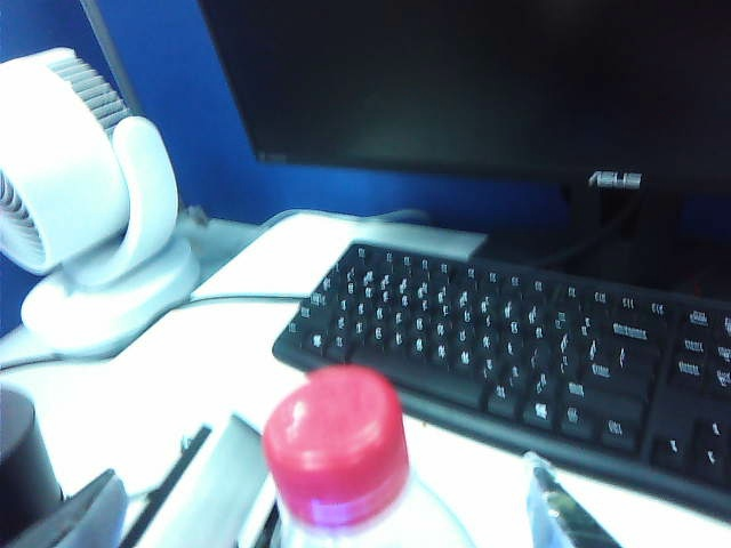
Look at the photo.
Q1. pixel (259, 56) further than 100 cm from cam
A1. no

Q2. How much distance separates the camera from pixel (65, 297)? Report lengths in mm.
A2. about 616 mm

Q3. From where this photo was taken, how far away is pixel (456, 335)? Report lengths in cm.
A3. about 40.0 cm

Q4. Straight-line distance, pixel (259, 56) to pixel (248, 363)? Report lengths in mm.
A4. about 256 mm

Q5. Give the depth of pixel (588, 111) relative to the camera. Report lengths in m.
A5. about 0.308 m

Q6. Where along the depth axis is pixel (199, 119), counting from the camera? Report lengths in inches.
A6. about 28.2 in

